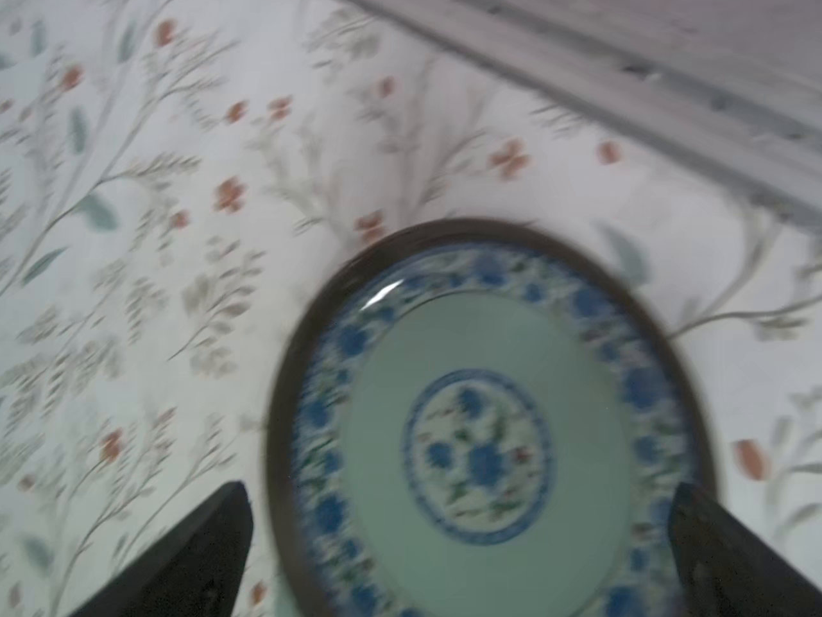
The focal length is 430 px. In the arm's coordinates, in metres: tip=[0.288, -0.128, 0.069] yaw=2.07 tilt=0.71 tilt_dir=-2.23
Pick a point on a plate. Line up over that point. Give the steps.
Plate: pixel (483, 454)
Going straight down, the gripper lands at: (517, 454)
Offset right in the picture ≈ -0.012 m
Offset up in the picture ≈ -0.001 m
Picture right, in the arm's axes = (cos(yaw), sin(yaw)) = (cos(2.07), sin(2.07)) = (-0.479, 0.878)
Picture up, in the arm's axes = (-sin(yaw), cos(yaw)) = (-0.878, -0.479)
Move = offset right × picture right + offset up × picture up = -0.012 × (-0.479, 0.878) + (-0.001) × (-0.878, -0.479) = (0.007, -0.010) m
Goal = tip + move = (0.288, -0.128) + (0.007, -0.010) = (0.295, -0.138) m
Distance to move = √(0.007² + (-0.010)²) = 0.012 m
Lined up to begin with (within 0.02 m)? 0.012 < 0.02, so yes
